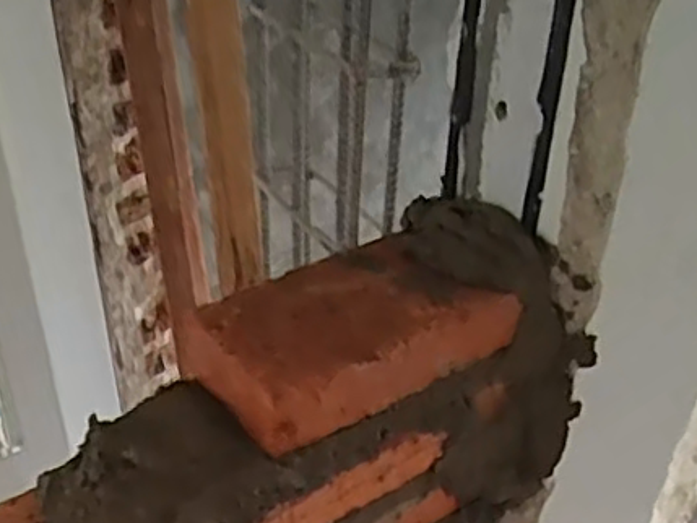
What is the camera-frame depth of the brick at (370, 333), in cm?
55.6
